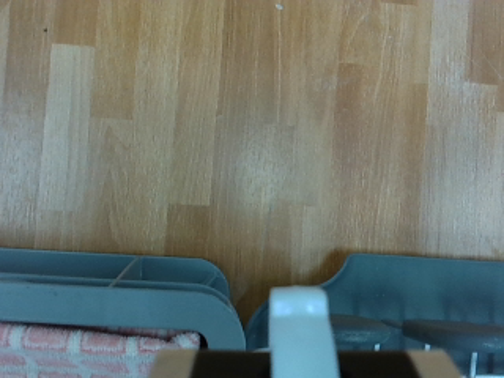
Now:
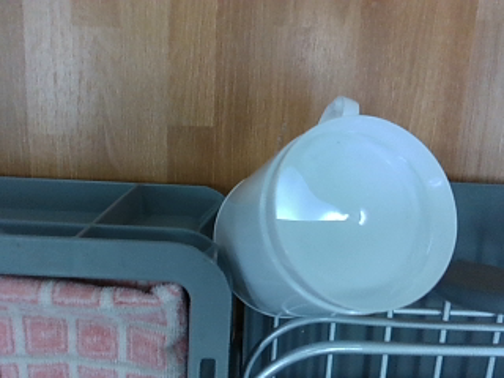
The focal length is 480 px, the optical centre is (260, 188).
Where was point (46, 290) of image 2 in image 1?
[75, 338]
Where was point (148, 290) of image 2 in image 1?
[169, 340]
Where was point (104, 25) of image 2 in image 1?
[118, 117]
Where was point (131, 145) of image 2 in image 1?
[133, 221]
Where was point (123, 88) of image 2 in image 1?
[130, 171]
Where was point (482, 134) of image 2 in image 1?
[438, 218]
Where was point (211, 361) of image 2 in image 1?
out of view
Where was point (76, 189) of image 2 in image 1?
[79, 261]
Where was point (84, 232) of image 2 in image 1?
[113, 284]
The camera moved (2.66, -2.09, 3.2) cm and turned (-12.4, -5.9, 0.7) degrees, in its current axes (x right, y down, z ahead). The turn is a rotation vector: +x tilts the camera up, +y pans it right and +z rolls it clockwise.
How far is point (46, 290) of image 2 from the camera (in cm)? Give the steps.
Match in image 1: (75, 338)
Lens distortion: small
Without the rotation = (75, 338) rotated by (12.4, 5.9, -0.7) degrees = (137, 228)
Shift in x = 137 - 46 = 91 px
Pixels from centre = 137 - 260 = -123 px
Depth = (focal length × move right - pixels from centre × move ahead) / shift = (480 × 2.66 - (-123) × 3.2) / 91 = (1276.8 - (-393.6)) / 91 = 1670.4 / 91 = 18.4 cm
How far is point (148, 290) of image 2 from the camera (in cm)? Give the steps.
Match in image 1: (169, 340)
Lens distortion: small
Without the rotation = (169, 340) rotated by (12.4, 5.9, -0.7) degrees = (223, 231)
Shift in x = 223 - 148 = 75 px
Pixels from centre = 223 - 260 = -37 px
Depth = (focal length × move right - pixels from centre × move ahead) / shift = (480 × 2.66 - (-37) × 3.2) / 75 = (1276.8 - (-118.4)) / 75 = 1395.2 / 75 = 18.6 cm
